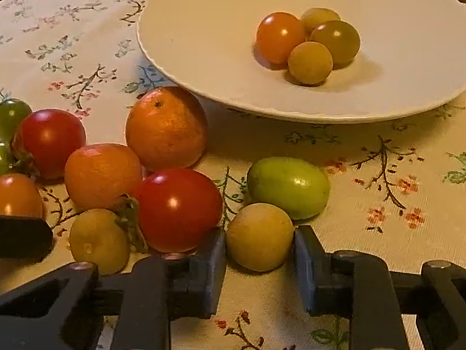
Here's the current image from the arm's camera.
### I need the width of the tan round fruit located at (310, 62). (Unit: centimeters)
2.5 cm

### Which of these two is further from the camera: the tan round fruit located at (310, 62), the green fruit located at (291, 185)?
the tan round fruit

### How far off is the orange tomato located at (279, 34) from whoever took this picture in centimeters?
25.1 cm

